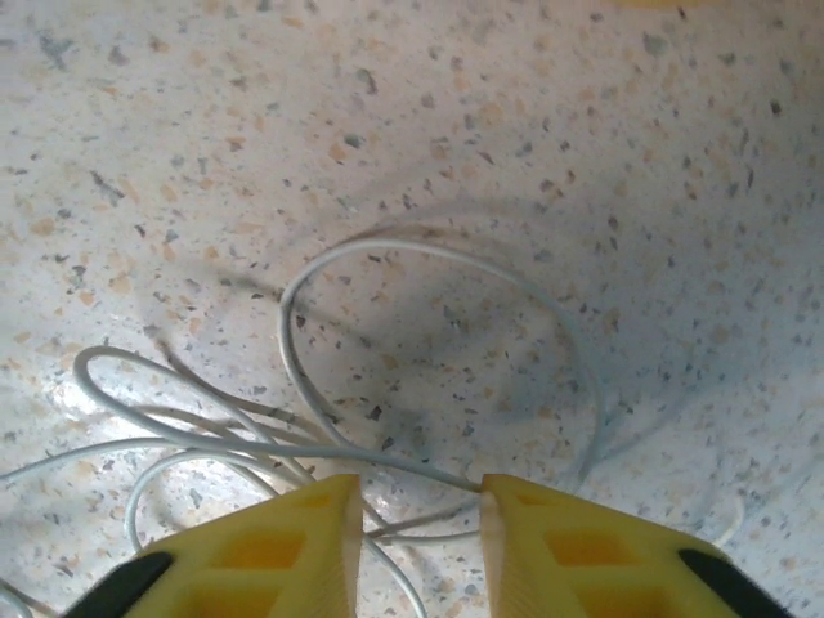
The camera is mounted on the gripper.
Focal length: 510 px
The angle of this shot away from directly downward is 12 deg.
